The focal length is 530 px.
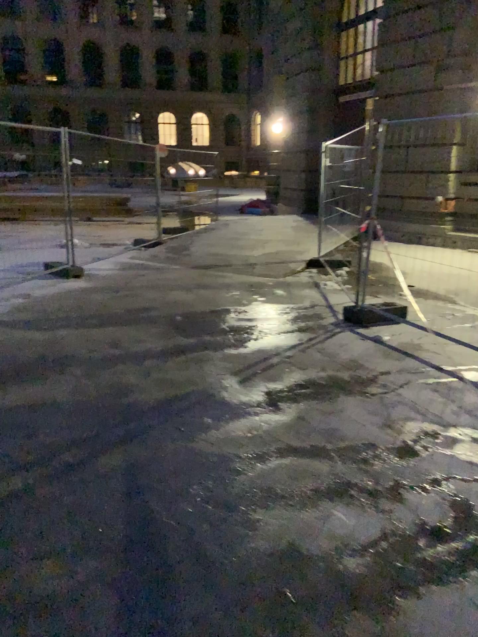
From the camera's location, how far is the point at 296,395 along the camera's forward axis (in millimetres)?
3615

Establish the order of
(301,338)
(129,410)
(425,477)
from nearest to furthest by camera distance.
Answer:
(425,477)
(129,410)
(301,338)

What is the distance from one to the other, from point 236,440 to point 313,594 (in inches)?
45.8

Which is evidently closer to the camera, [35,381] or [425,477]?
[425,477]

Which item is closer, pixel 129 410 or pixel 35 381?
pixel 129 410

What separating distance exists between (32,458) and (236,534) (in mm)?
1203

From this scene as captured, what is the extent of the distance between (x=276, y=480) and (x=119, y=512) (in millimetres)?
771

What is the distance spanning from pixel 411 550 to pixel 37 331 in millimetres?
3745

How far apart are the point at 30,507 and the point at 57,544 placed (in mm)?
309

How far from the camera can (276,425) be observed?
3.19 meters

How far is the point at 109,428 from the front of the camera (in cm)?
310

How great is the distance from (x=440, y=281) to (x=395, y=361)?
82 centimetres

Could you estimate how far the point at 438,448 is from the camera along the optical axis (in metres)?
2.95

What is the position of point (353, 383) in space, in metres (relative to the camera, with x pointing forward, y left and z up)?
(3.83, -0.84, -0.52)

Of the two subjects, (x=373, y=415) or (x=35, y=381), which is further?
(x=35, y=381)

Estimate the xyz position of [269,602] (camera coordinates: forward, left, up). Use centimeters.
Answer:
(187, -11, -103)

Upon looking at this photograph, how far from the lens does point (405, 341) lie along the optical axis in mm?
4797

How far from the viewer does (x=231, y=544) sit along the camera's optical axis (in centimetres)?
215

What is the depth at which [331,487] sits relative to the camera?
8.44 feet

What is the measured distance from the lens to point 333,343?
4.66m

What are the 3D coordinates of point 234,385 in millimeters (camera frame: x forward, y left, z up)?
(3768, 28, -528)

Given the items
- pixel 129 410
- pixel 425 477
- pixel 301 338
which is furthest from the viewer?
pixel 301 338

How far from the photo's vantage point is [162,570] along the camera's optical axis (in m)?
2.00
